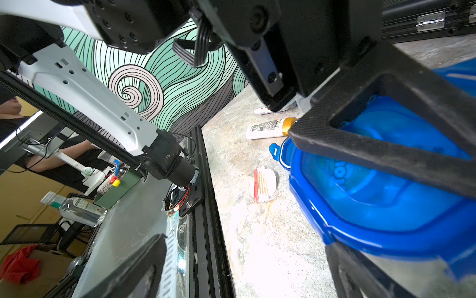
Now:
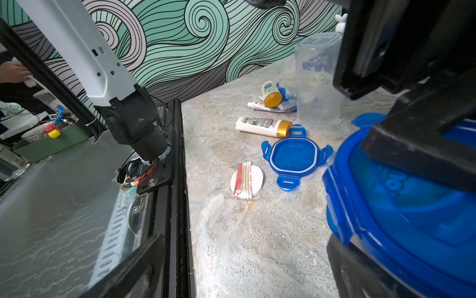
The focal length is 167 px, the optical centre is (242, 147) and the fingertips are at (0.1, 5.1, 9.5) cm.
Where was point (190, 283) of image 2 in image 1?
[232, 284]
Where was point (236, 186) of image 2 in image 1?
[254, 191]
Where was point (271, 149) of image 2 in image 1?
[280, 149]
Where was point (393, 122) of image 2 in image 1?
[299, 124]
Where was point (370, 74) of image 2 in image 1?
[277, 91]
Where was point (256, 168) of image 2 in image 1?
[269, 171]
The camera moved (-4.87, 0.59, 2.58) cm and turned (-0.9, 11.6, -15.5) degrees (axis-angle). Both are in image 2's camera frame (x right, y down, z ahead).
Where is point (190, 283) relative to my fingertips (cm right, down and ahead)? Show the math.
Same point in image 1: (232, 284)
Lens distortion: small
With the camera's turn undone = (232, 284) rotated by (0.9, -11.6, 15.5) degrees = (160, 275)
Shift in x = 160 - 190 = -30 px
Pixels from centre = 160 - 242 = -82 px
Depth = (focal length * move right - pixels from centre * move ahead) / shift = (167 * (-4.87) - (-82) * 2.58) / (-30) = (-813.29 - (-211.56)) / (-30) = -601.73 / (-30) = 20.1 cm
Right of the camera: about -6.2 cm
Down from the camera: about 15.4 cm
Offset = (right, down, depth) - fingertips = (-6.2, 15.4, 20.1) - (0.1, 5.1, 9.5) = (-6.3, 10.3, 10.6) cm
Would closing now pinch that exact spot? no
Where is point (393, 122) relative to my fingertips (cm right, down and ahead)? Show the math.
Same point in image 1: (299, 124)
Lens distortion: small
With the camera's turn undone = (299, 124) rotated by (0.9, -11.6, 15.5) degrees = (268, 133)
Shift in x = 268 - 393 = -125 px
Pixels from centre = 268 - 242 = 26 px
Depth = (focal length * move right - pixels from centre * move ahead) / shift = (167 * (-4.87) - 26 * 2.58) / (-125) = (-813.29 - 67.08) / (-125) = -880.37 / (-125) = 7.0 cm
Right of the camera = (x - centre x) * depth / focal length = (393 - 242) * 7.0 / 167 = 6.3 cm
Down from the camera = (y - centre y) * depth / focal length = (122 - 147) * 7.0 / 167 = -1.0 cm
Offset = (right, down, depth) - fingertips = (6.3, -1.0, 7.0) - (0.1, 5.1, 9.5) = (6.2, -6.1, -2.5) cm
Would closing now pinch that exact spot? no
